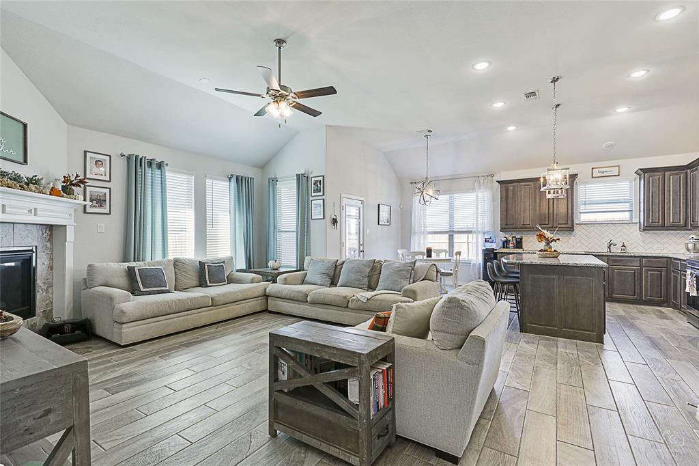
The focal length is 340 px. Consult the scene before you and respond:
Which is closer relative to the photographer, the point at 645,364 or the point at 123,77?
the point at 645,364

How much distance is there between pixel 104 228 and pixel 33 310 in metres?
1.34

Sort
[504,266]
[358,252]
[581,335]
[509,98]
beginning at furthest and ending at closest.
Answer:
[358,252] > [504,266] > [509,98] > [581,335]

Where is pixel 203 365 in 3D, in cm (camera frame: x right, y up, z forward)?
(-144, -130, 333)

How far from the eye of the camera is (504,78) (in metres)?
4.26

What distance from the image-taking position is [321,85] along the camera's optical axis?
4.49m

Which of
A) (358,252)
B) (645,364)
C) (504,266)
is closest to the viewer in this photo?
(645,364)

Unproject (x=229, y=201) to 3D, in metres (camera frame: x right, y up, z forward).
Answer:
(-2.39, 0.62, 6.75)

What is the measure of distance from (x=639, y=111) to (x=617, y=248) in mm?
2658

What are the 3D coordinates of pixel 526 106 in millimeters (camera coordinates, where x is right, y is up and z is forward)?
(2762, 1964, 5270)

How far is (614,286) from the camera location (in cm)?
635

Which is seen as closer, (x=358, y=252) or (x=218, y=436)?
(x=218, y=436)

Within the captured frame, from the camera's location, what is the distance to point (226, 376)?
3.06 metres

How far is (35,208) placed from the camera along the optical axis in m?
3.74

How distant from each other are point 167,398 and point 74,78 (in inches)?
155

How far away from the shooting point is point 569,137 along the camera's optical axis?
6.58 meters

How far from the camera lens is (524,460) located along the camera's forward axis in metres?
1.91

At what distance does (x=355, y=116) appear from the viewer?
5809 millimetres

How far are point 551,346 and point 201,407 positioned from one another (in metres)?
3.69

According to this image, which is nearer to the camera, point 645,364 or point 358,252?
point 645,364

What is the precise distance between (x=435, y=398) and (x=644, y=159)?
747 centimetres

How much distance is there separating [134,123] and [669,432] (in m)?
6.60

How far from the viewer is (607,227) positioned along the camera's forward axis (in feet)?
22.7
